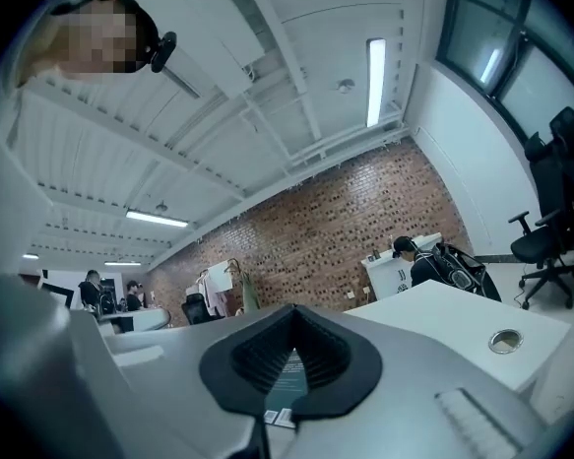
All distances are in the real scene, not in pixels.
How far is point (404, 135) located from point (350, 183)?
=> 4.6 feet.
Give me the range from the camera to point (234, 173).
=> 8.1 feet.
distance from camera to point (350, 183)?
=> 7.2 feet.
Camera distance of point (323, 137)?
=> 7.1 feet.
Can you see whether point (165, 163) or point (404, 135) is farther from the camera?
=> Point (404, 135).
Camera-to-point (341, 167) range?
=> 7.6 feet.
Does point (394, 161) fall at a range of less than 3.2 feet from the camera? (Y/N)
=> N.
